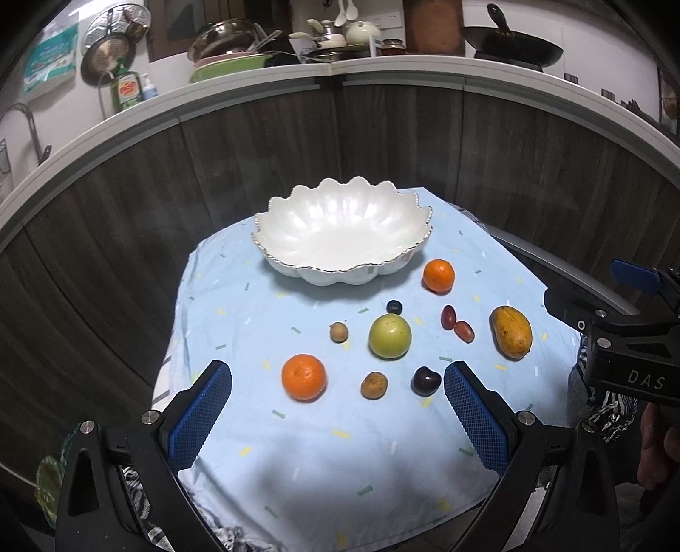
The vector from the dark plum near (x=425, y=381) to the light blue cloth near (x=298, y=446) has a length of five inches.
The camera sees the yellow mango at a depth of ten inches.
The distance from the camera to the empty white scalloped bowl comes out to eighteen inches.
The real width of the green apple is roughly two inches.
The direct distance between the empty white scalloped bowl near (x=340, y=238) and the yellow mango near (x=511, y=332) works out to twelve inches.
